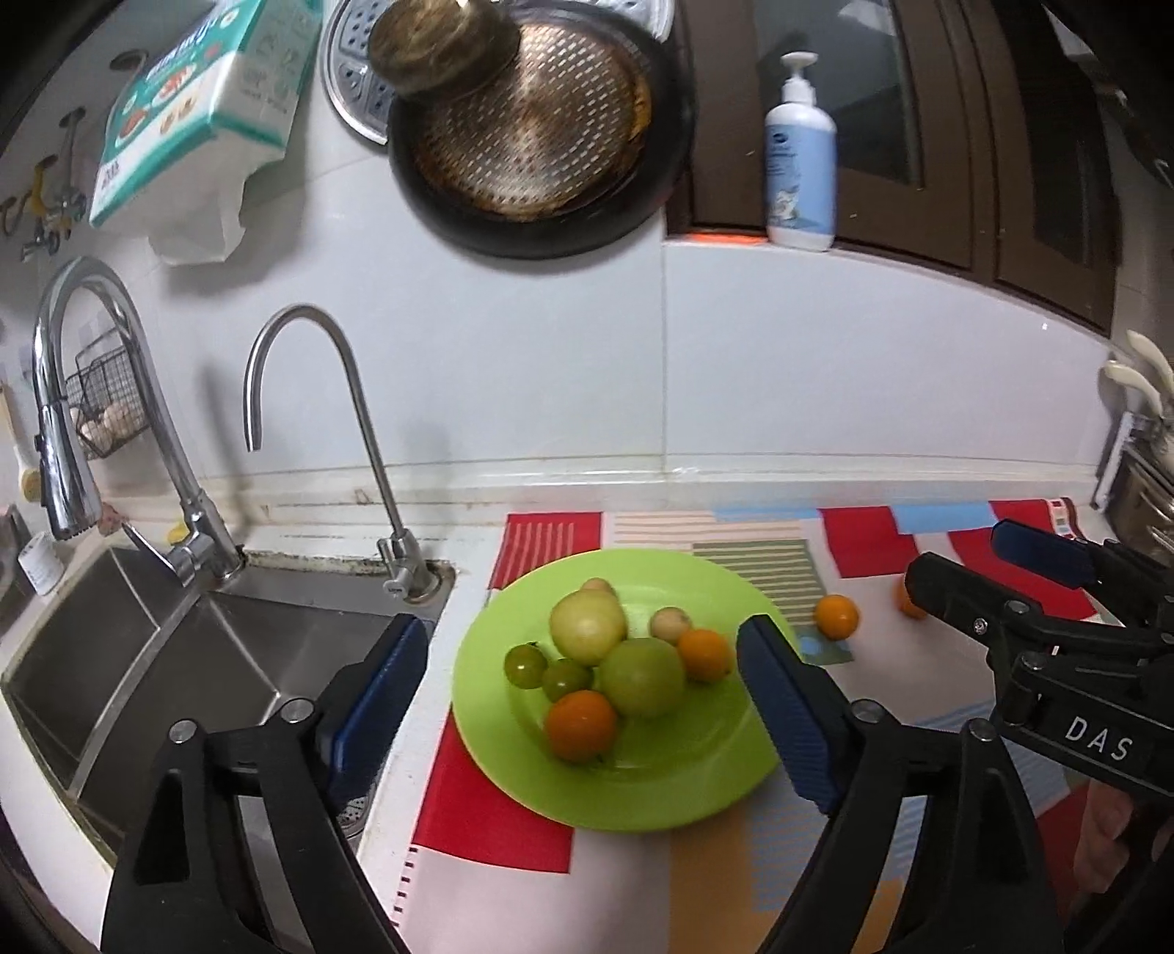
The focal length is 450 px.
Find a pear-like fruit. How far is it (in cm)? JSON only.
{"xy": [589, 626], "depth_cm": 26.4}
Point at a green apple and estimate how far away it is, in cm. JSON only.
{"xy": [643, 677], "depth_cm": 22.7}
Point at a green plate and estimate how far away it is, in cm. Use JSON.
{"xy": [683, 778], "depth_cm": 20.2}
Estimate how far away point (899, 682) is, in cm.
23.7
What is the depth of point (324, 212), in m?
0.288
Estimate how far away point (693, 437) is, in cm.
39.1
